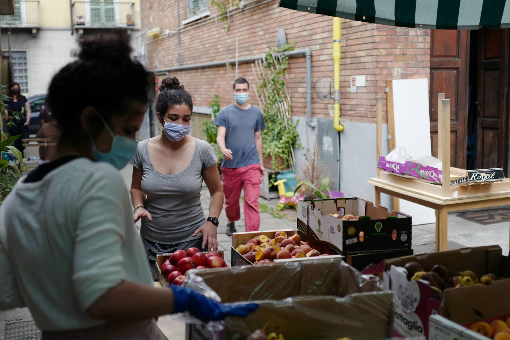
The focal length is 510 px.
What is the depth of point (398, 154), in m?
5.098
